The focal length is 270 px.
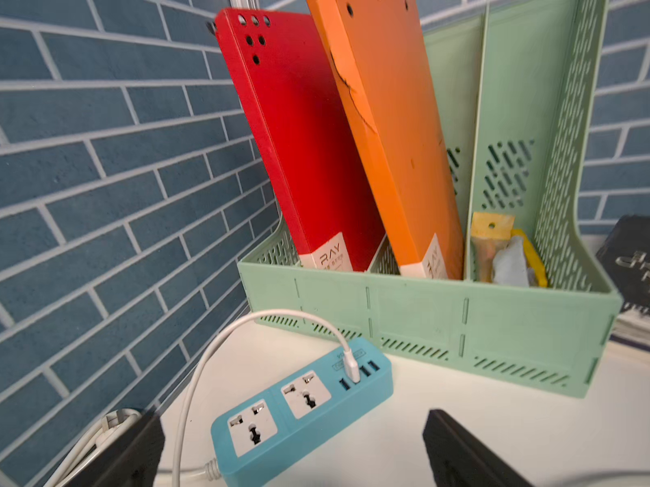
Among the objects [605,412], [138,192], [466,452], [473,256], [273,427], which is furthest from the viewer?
[473,256]

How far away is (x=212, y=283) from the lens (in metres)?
0.397

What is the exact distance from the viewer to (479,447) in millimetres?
77

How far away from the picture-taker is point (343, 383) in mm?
235

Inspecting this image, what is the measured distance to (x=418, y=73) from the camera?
32.9 centimetres

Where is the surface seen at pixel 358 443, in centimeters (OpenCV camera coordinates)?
(2.6, 15.1, 21.6)

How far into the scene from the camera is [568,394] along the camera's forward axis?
232 millimetres

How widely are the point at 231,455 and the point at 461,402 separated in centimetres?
19.1

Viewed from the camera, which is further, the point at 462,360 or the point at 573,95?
the point at 573,95

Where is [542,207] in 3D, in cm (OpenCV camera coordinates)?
(27.3, -4.2, 38.7)

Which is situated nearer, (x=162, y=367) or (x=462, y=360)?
(x=462, y=360)

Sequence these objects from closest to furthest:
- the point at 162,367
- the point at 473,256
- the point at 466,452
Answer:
the point at 466,452 < the point at 162,367 < the point at 473,256

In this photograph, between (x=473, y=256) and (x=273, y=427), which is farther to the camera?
(x=473, y=256)

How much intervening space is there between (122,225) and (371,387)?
30.4cm

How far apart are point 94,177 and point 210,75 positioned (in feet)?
0.740

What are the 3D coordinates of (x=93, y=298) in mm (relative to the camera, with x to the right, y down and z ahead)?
(-244, 54, 257)

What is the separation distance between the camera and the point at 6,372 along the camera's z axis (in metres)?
0.195

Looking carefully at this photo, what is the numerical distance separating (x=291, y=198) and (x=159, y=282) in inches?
7.98

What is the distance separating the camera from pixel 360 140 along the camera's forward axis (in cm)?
22.2

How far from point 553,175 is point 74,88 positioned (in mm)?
519

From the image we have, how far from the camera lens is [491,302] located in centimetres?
22.7

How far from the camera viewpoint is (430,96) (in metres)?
0.364

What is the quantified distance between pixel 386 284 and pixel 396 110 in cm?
14.4
